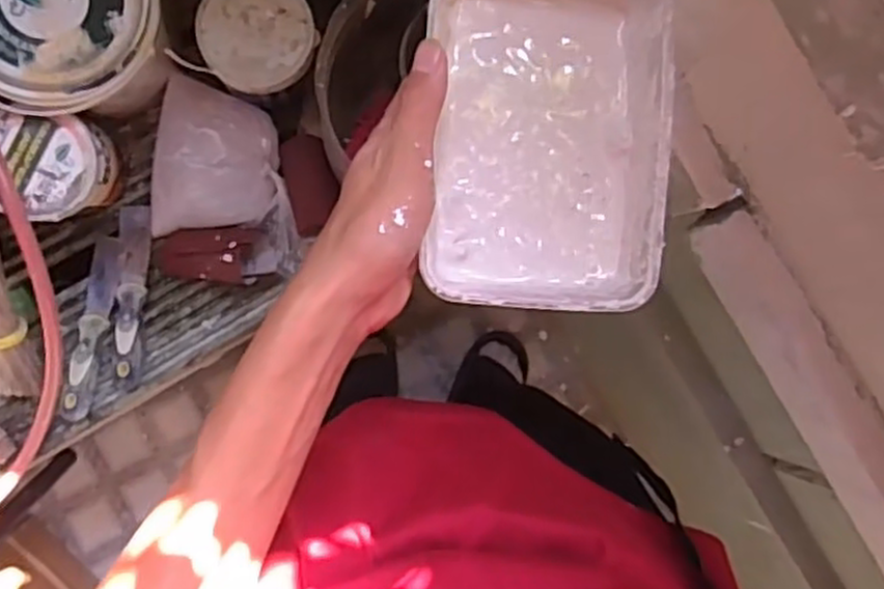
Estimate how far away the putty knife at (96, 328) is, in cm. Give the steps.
Edge pixels: (113, 237), (71, 422)
Real size across the view ≈ 20.3 cm
Apparent size = √((113 - 71)² + (422 - 237)²) = 190 px
Focal length ≈ 790 px
Distance = focal length × real size / apparent size = 790 × 20.3 / 190 = 84.4 cm
